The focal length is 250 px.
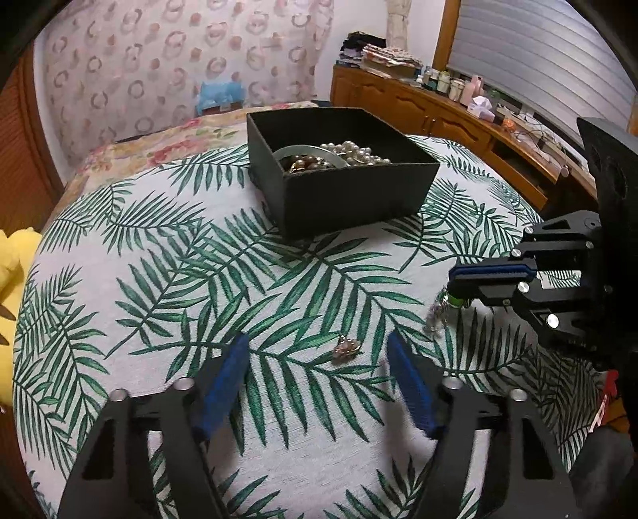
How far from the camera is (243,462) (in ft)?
0.294

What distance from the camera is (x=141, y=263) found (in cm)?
14.9

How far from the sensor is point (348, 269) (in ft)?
0.542

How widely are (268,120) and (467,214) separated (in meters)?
0.226

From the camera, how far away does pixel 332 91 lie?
5.873 feet

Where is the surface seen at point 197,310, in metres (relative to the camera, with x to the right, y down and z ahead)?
(-0.074, 0.023, 0.135)

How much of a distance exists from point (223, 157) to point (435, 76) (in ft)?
6.013

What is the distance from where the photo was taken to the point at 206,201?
19.2 centimetres

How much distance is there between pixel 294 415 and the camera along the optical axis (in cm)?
10.8

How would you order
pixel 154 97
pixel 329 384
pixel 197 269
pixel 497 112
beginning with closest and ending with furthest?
pixel 329 384, pixel 197 269, pixel 497 112, pixel 154 97

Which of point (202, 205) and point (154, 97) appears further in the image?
point (154, 97)

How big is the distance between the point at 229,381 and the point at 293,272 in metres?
0.087

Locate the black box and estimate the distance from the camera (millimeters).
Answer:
(343, 192), 152 millimeters

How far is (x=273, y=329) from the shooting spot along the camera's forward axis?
135mm

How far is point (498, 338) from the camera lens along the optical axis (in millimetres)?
143

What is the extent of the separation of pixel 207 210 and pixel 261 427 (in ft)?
0.546

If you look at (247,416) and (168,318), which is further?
(168,318)

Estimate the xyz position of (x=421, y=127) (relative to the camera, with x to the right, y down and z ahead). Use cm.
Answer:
(61.7, -87.0, 119.8)

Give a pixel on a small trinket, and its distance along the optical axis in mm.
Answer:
(346, 348), 127 mm
